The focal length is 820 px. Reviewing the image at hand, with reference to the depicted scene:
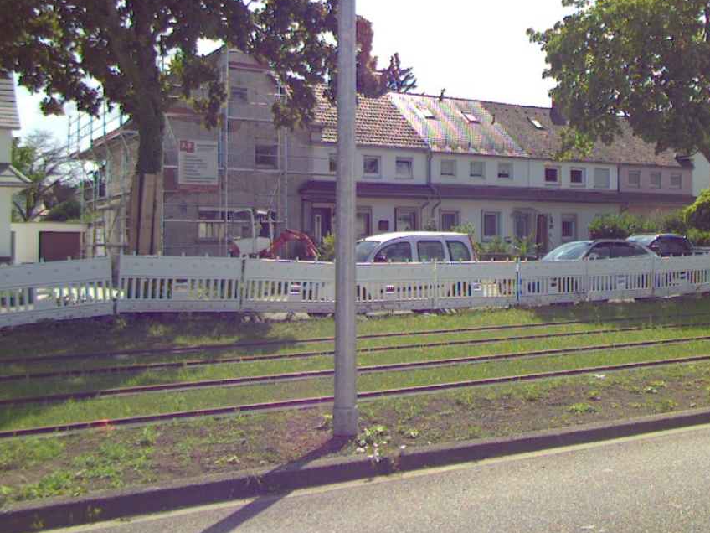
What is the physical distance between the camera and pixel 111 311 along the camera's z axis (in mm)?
13903

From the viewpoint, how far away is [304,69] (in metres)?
15.6

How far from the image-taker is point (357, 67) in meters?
15.6

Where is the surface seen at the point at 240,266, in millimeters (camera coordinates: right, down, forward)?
(-2044, -5, 14897)

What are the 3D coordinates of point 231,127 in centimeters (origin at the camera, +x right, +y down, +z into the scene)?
(-514, -557, 3414)

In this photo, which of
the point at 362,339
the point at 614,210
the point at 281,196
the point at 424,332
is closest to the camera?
the point at 362,339

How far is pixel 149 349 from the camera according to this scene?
11.7 metres

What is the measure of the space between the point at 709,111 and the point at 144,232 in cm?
1691

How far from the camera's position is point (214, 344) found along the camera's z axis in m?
12.2

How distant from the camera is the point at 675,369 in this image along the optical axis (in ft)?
30.9

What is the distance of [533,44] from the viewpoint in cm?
2251

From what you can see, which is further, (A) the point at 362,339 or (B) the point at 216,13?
(B) the point at 216,13

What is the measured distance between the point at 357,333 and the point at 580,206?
110 ft

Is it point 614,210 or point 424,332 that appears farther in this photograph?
point 614,210

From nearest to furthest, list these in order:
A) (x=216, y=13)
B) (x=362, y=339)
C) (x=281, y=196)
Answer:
1. (x=362, y=339)
2. (x=216, y=13)
3. (x=281, y=196)

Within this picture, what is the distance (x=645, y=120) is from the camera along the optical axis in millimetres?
20699

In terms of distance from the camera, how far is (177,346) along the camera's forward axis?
11854 millimetres

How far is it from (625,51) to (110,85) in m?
12.7

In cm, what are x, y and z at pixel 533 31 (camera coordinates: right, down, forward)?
(511, -643, 2297)

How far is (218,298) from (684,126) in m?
14.5

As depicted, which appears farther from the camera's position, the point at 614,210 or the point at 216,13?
the point at 614,210

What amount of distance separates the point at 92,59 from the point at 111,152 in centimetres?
2516

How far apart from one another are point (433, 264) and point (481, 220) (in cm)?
2463
